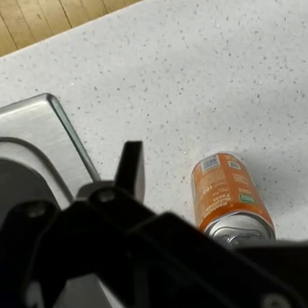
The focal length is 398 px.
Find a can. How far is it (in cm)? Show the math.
Position in the image: (223, 187)
Endpoints: (195, 219), (257, 189)
Size in pixels = √((257 − 195)² + (219 − 189)²) = 69 px
Physical size ≈ 5.4 cm
Depth = focal length × physical size ÷ size in pixels = 398 × 5.4 ÷ 69 = 31.1 cm
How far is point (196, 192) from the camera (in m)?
0.334
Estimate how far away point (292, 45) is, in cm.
35.1
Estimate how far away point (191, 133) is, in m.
0.370
